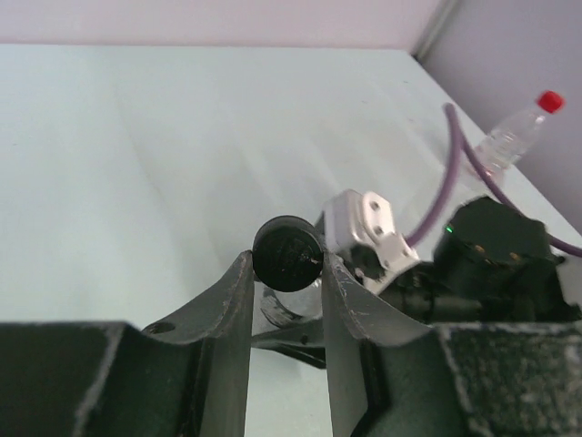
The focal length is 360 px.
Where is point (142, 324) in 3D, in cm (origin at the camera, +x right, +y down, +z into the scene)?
(-14.5, 9.8, 33.7)

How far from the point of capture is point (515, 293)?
10.28 inches

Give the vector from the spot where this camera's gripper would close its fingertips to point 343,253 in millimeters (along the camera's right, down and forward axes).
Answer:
(33, 3, 78)

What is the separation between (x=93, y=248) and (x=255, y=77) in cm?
40.1

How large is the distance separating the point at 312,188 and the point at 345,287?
15.90 inches

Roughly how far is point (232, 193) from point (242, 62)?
0.305 meters

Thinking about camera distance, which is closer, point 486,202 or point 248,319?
point 248,319

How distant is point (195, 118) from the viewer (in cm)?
51.8

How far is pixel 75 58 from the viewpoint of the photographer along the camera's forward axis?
51.9cm

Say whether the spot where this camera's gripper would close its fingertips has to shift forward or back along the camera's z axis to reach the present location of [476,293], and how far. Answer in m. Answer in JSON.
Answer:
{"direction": "forward", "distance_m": 0.108}

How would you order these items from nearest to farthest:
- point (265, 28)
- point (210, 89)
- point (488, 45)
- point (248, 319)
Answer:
point (248, 319)
point (210, 89)
point (265, 28)
point (488, 45)

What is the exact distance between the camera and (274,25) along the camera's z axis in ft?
2.192

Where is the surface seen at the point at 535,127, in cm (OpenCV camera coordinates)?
(35.8, -13.8, 52.2)

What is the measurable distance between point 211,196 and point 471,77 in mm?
699

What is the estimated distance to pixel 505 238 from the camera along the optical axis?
0.235 metres

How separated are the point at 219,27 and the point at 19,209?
0.446 m

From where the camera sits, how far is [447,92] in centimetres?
87.0

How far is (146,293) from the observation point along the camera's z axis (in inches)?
13.97

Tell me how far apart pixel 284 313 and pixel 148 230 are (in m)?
0.191

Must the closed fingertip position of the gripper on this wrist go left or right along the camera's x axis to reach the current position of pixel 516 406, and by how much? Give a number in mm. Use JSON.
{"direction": "right", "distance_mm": 21}

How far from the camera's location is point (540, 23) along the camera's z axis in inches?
26.57

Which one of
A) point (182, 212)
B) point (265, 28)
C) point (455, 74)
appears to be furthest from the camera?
point (455, 74)

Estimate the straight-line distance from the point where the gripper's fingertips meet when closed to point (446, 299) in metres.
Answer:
0.187

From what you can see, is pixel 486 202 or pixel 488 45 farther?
pixel 488 45

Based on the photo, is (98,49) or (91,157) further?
(98,49)

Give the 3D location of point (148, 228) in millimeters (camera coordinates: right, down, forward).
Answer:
(-163, 8, 397)

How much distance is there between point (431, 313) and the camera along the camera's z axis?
285mm
